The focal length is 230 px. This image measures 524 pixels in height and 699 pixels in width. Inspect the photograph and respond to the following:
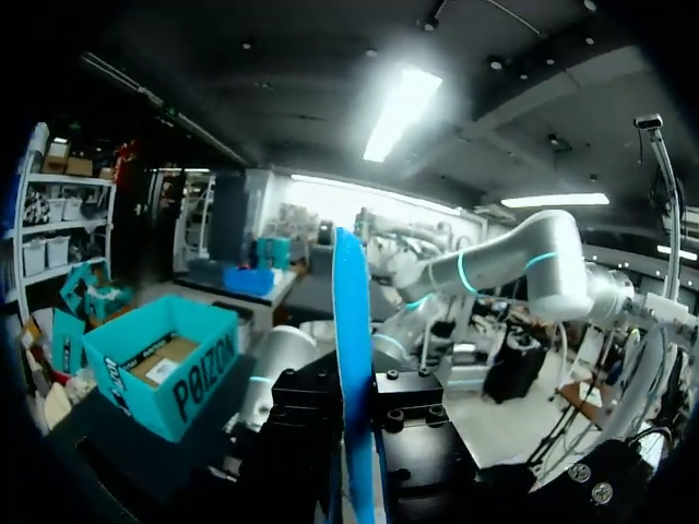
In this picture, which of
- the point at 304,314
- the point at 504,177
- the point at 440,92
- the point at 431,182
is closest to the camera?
the point at 304,314

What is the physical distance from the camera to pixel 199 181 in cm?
337.5

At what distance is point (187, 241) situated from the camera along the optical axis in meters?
3.31

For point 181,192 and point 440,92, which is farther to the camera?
point 181,192

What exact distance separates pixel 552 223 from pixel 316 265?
207.7 centimetres

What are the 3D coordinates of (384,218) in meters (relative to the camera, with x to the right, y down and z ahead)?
(0.151, -0.312, 1.356)

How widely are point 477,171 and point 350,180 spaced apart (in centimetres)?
319.6

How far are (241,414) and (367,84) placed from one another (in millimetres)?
3251

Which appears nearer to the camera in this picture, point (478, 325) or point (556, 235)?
point (556, 235)

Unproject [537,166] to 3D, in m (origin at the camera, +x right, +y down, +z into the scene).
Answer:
(3.111, -1.829, 2.826)

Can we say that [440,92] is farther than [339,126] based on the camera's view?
No

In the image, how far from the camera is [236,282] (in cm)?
135.2

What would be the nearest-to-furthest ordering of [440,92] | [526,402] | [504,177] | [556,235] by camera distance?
[556,235]
[526,402]
[440,92]
[504,177]

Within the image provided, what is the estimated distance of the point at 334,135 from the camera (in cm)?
424.6

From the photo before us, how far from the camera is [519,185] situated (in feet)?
13.21

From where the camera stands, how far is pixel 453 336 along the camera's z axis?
80.48 inches

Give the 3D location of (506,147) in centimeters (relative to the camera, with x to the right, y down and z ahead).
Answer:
(235.4, -198.2, 277.2)

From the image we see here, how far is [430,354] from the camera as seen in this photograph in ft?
7.16

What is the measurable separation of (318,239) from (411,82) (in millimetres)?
5101

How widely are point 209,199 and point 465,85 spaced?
13.954 feet

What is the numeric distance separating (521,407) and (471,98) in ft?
11.41

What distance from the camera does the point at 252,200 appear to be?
1.63 metres

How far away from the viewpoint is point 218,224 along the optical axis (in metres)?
1.56
